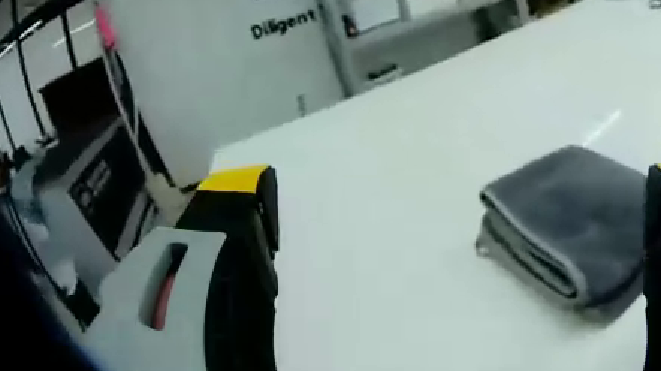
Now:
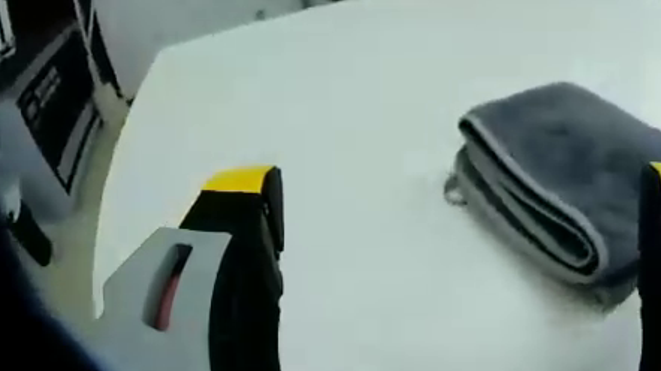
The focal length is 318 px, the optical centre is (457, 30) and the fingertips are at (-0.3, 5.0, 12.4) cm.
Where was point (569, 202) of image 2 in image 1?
[560, 251]
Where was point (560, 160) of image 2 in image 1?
[557, 218]
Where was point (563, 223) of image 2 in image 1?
[557, 266]
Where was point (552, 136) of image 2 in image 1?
[552, 199]
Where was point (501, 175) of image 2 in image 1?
[512, 234]
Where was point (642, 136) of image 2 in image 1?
[633, 185]
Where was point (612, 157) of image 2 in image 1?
[601, 209]
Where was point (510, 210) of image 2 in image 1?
[523, 258]
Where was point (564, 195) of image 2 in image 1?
[557, 245]
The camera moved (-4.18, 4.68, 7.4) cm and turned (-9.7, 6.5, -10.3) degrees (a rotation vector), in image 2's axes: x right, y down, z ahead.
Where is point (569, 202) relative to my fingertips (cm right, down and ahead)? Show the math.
Match in image 1: (560, 251)
Lens distortion: large, but it has little effect on this depth
Corrected for the turn = (560, 251) rotated by (9.7, -6.5, 10.3) degrees = (482, 185)
Shift in x = 482 - 569 = -87 px
Pixels from centre = 482 - 457 = 25 px
Depth = (focal length * move right - pixels from centre * move ahead) / shift = (318 * (-4.18) - 25 * 7.4) / (-87) = (-1329.24 - 185) / (-87) = -1514.24 / (-87) = 17.4 cm
Right of the camera ~ 7.3 cm
Down from the camera ~ 11.1 cm
Offset = (right, down, depth) - fingertips = (7.3, 11.1, 17.4) - (-0.3, 5.0, 12.4) = (7.6, 6.1, 5.0) cm
Would closing now pinch that exact spot? no
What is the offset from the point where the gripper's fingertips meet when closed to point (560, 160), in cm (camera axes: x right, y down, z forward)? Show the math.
Match in image 1: (557, 218)
Lens distortion: large, but it has little effect on this depth
Corrected for the turn = (557, 218) rotated by (9.7, -6.5, 10.3) degrees = (486, 158)
Shift in x = 486 - 560 = -74 px
Pixels from centre = 486 - 457 = 29 px
Depth = (focal length * move right - pixels from centre * move ahead) / shift = (318 * (-4.18) - 29 * 7.4) / (-74) = (-1329.24 - 214.6) / (-74) = -1543.84 / (-74) = 20.9 cm
Right of the camera ~ 7.5 cm
Down from the camera ~ 9.4 cm
Offset = (right, down, depth) - fingertips = (7.5, 9.4, 20.9) - (-0.3, 5.0, 12.4) = (7.8, 4.4, 8.5) cm
Would closing now pinch that exact spot? no
